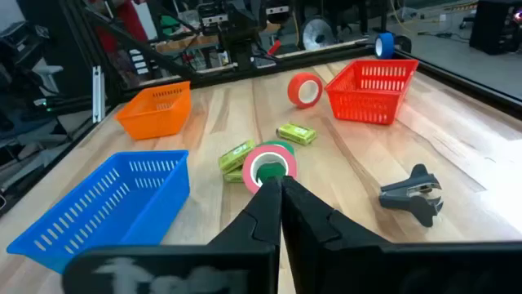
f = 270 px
Tell me how far the end effector's fingertips are from the small yellow-green box located at (231, 160).
Answer: 0.236m.
Find the depth of the green tape roll located at (271, 170).
Answer: 0.319m.
Within 0.03m, is the end effector aimed at the green tape roll located at (271, 170)?
Answer: No.
